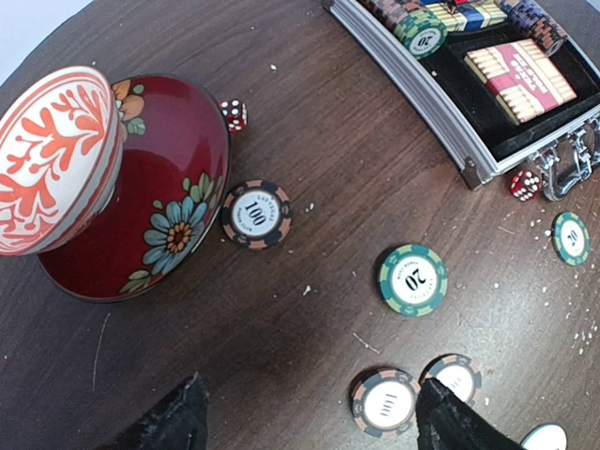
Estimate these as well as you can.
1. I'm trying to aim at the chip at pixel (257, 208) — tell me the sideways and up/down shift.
1.2 inches to the left; 1.1 inches up
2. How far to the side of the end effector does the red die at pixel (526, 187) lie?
5.5 inches to the right
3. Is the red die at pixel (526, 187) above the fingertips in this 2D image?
yes
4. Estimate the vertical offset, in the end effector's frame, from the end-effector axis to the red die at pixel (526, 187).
1.7 inches up
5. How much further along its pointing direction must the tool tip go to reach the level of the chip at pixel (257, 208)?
4.0 inches
